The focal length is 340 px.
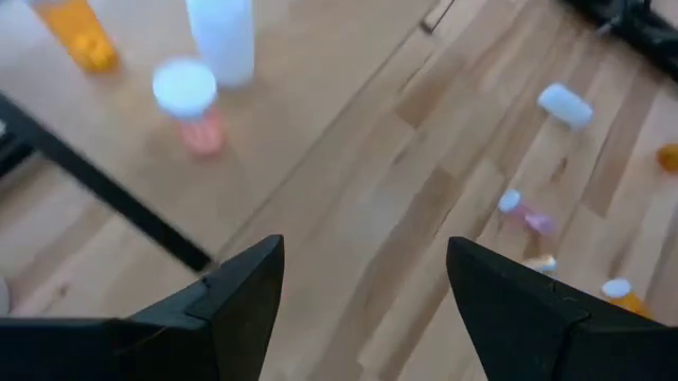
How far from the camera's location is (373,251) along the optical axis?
1.198 ft

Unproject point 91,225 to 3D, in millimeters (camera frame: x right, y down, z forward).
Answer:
(-230, 30, 313)

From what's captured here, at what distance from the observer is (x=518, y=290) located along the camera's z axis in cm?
7.1

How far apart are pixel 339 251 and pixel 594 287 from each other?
1.040 ft

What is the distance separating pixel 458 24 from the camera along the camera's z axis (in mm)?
476

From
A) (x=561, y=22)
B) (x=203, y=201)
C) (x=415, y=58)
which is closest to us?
(x=203, y=201)

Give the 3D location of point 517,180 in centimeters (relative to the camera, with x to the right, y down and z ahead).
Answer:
(22.1, -1.6, 42.7)

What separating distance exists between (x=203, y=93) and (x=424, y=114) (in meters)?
0.322

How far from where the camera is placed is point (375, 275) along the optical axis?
358mm

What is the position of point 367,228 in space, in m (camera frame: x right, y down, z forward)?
(0.028, 0.037, 0.370)

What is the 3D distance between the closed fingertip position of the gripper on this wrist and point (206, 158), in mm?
138

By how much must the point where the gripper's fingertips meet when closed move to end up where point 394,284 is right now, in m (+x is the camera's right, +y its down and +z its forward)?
(0.046, 0.076, 0.251)

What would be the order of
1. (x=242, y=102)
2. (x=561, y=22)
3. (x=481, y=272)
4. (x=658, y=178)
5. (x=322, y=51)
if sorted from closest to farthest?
1. (x=481, y=272)
2. (x=242, y=102)
3. (x=322, y=51)
4. (x=658, y=178)
5. (x=561, y=22)

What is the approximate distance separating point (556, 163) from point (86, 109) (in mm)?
499

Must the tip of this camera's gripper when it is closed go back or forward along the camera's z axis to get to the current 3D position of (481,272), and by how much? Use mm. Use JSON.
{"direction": "back", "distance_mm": 25}

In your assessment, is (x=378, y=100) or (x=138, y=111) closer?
(x=138, y=111)

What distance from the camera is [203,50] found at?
0.619 feet

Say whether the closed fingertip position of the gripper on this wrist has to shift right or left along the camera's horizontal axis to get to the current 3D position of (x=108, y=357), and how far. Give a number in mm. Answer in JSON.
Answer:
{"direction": "left", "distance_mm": 34}

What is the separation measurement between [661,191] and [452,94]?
330 millimetres

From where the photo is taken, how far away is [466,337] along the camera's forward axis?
1.186 feet

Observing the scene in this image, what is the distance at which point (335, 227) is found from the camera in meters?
0.363

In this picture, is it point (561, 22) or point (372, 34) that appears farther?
point (561, 22)

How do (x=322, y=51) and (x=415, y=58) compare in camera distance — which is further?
(x=415, y=58)

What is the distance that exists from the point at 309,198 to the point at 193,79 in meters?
0.223

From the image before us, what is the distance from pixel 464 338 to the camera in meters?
0.360

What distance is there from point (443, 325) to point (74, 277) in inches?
13.95

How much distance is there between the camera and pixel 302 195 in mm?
365
